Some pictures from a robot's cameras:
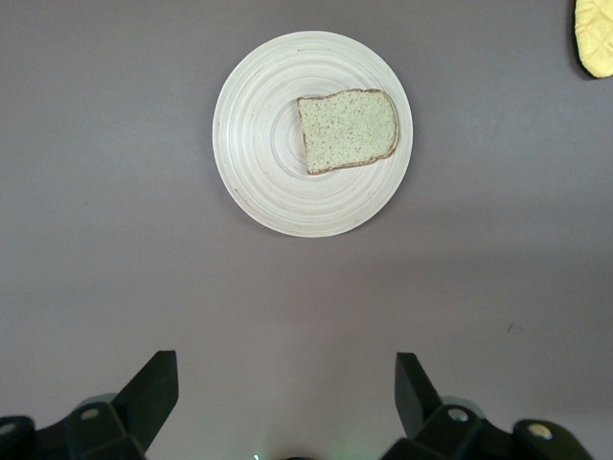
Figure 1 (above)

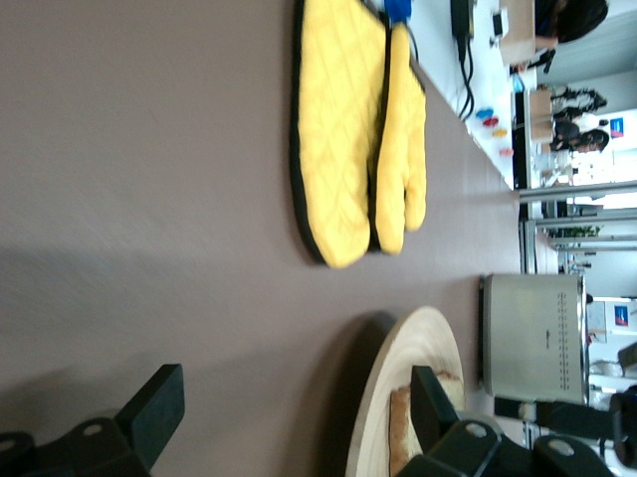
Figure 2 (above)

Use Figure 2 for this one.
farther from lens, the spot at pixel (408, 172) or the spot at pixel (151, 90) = spot at pixel (408, 172)
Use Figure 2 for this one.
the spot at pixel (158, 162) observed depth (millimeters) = 188
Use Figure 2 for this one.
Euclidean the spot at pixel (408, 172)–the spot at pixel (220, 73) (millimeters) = 244
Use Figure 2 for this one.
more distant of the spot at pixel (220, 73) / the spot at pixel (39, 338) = spot at pixel (220, 73)
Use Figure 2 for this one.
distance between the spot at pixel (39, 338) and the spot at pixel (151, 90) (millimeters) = 120
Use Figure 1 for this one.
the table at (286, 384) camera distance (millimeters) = 669
